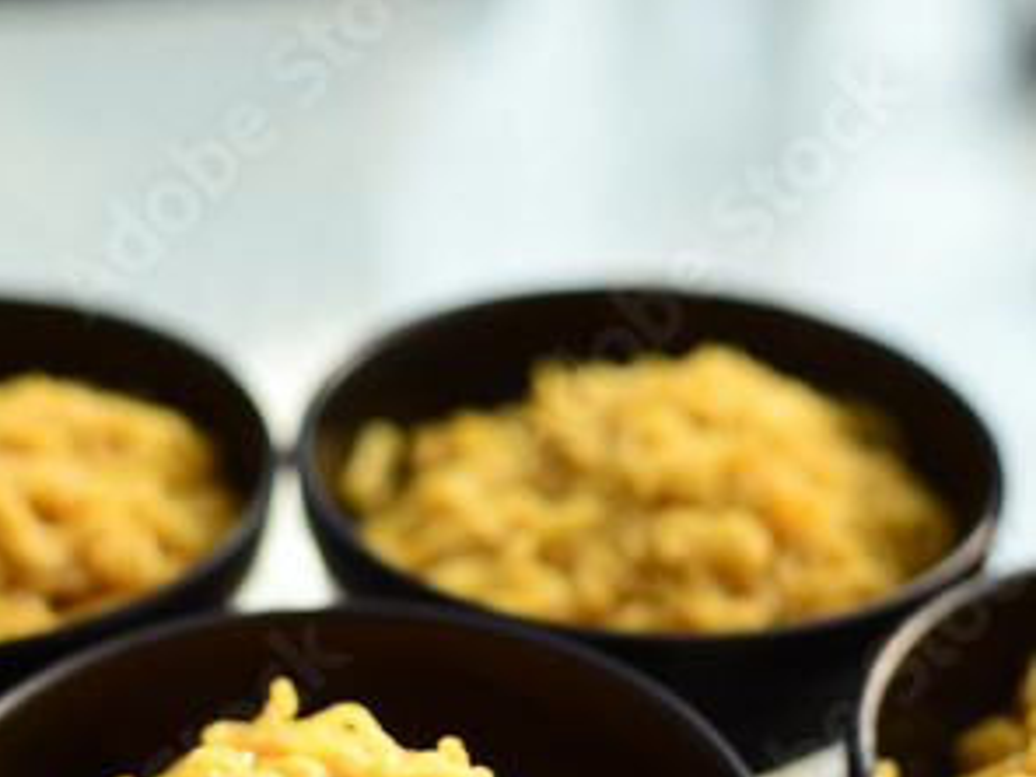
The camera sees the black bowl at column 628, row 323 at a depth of 63.7 cm.
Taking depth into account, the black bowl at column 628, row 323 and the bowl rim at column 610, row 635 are 12.6 cm apart.
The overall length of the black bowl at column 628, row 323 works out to 13.9 cm.
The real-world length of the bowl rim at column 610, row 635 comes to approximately 13.4 cm.
